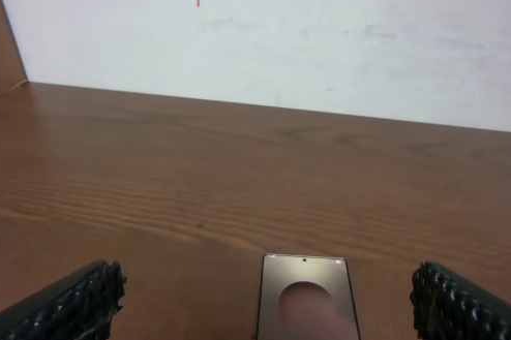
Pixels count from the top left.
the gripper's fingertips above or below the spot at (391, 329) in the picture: above
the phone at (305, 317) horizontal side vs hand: right
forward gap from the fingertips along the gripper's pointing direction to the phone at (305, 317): 0.11 metres
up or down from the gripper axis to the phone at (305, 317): down
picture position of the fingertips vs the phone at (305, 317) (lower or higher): higher
